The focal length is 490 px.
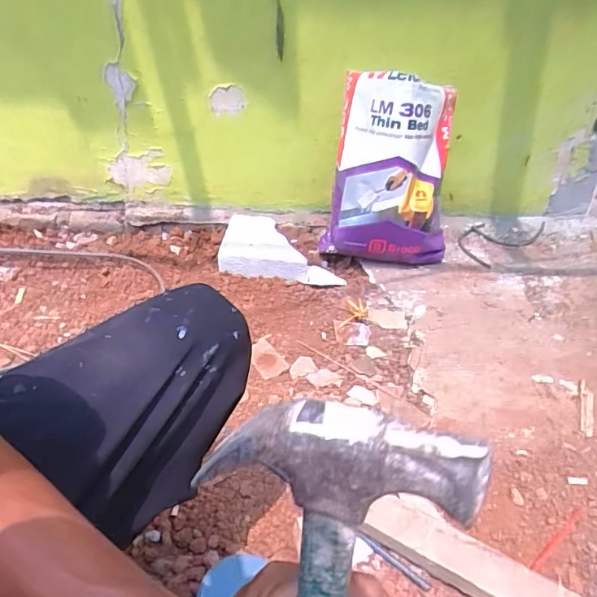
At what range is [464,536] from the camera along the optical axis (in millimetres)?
636

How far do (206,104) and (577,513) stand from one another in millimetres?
1213

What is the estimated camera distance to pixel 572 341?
1054mm

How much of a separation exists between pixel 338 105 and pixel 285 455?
1.257 m

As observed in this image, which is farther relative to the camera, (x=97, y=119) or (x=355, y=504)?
(x=97, y=119)

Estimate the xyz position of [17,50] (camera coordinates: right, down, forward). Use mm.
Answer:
(-727, -641, 1255)

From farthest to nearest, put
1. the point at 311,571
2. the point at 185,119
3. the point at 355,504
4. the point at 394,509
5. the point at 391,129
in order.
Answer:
the point at 185,119 → the point at 391,129 → the point at 394,509 → the point at 311,571 → the point at 355,504

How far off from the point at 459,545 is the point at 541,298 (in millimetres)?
744

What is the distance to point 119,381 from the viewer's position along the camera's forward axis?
1.322 feet

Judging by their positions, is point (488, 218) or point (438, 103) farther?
point (488, 218)

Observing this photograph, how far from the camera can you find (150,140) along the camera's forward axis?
54.64 inches

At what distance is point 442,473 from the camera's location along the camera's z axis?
13.7cm

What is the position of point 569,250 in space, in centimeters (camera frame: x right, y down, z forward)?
(76.6, -13.4, 136.9)

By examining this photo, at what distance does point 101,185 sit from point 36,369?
3.915 ft

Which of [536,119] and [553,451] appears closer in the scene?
[553,451]

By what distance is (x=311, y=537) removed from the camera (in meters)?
0.174

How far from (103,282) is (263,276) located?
0.411 m

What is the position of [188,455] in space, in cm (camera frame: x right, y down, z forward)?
(-10.1, 14.4, 44.4)

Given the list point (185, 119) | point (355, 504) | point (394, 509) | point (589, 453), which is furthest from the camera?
point (185, 119)

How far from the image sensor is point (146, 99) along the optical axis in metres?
1.314

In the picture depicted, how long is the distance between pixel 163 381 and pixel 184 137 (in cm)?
112.3

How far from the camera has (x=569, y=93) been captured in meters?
1.261

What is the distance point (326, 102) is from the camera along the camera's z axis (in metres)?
1.286
